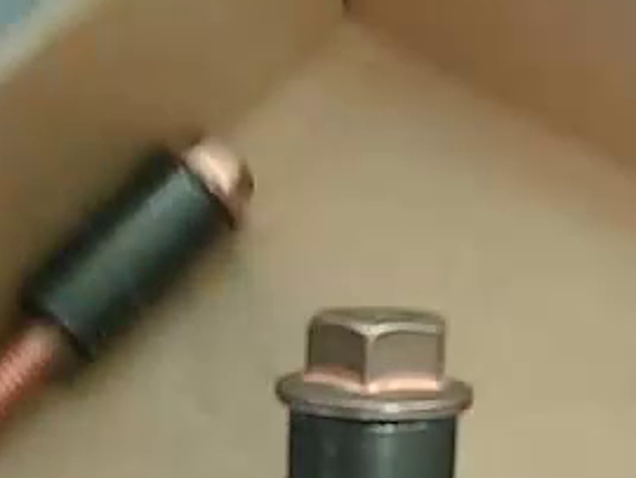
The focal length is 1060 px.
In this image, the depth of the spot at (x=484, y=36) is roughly 21.0 cm.
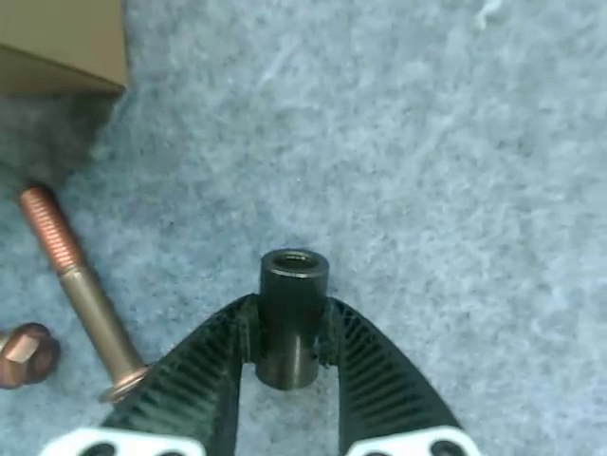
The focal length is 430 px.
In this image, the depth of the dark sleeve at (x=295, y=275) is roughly 10.6 cm.
